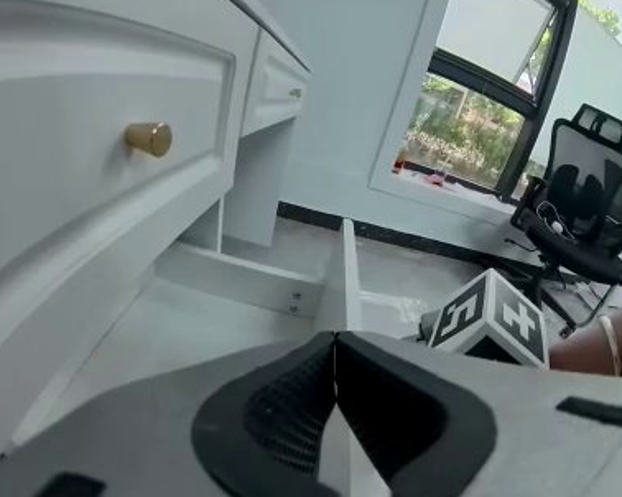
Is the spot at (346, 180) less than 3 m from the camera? yes
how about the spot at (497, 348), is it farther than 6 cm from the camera yes
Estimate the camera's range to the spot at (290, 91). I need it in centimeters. approximately 50.9 cm
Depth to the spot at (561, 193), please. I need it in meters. approximately 0.979 m
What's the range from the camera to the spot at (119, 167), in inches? approximately 4.9 in
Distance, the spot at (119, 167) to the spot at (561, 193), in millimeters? approximately 1752 mm
